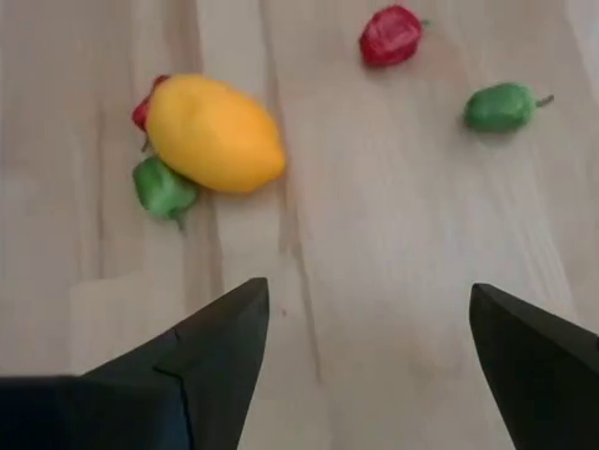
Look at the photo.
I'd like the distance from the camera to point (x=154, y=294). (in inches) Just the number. 9.5
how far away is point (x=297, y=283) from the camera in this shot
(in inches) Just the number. 9.1
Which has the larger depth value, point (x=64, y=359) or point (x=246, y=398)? point (x=64, y=359)
